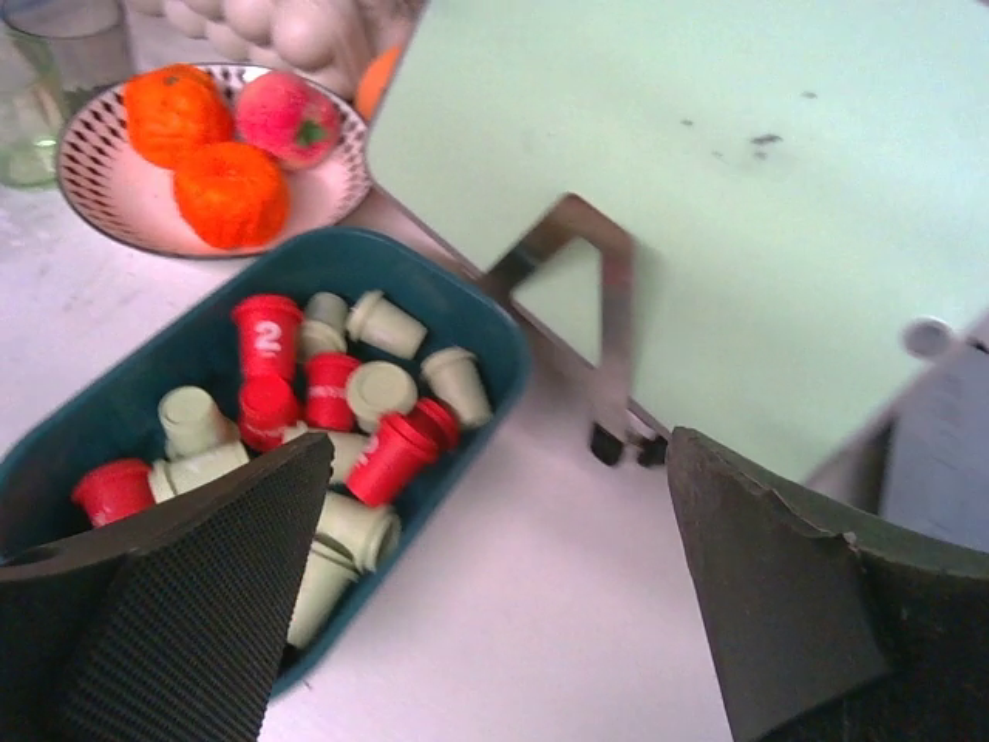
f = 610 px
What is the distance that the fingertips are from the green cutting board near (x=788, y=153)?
Around 23.0 centimetres

